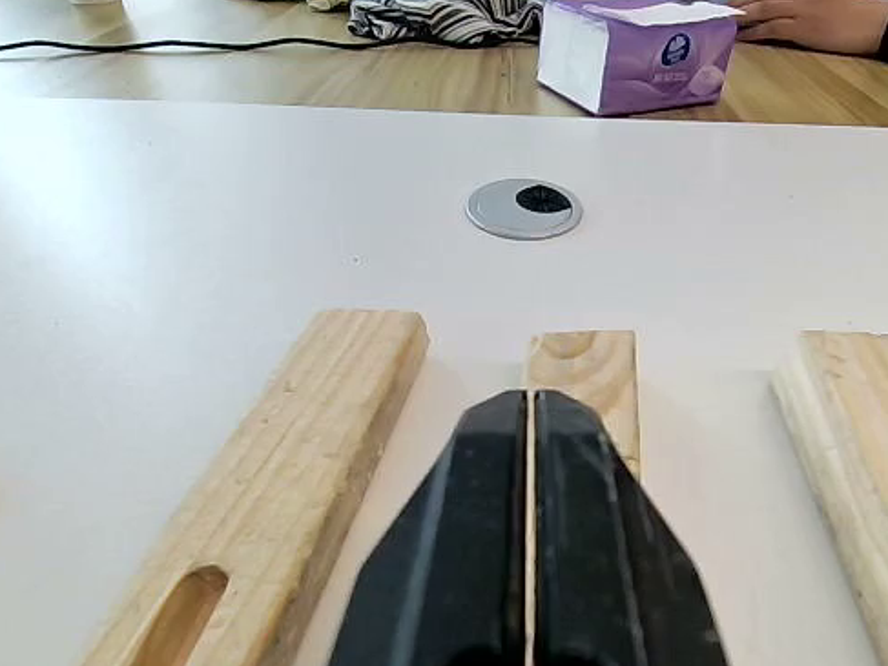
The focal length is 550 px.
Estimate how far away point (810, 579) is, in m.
0.144
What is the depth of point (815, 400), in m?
0.161
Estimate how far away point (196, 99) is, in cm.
40.8
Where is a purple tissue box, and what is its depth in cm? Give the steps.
Pixel: (644, 52)
Opposite edges: (540, 55), (730, 55)
Apparent size = 730 - 540 = 190 px
Real size ≈ 15.2 cm
Distance from the camera = focal length * real size / apparent size = 550 * 15.2 / 190 = 44.0 cm
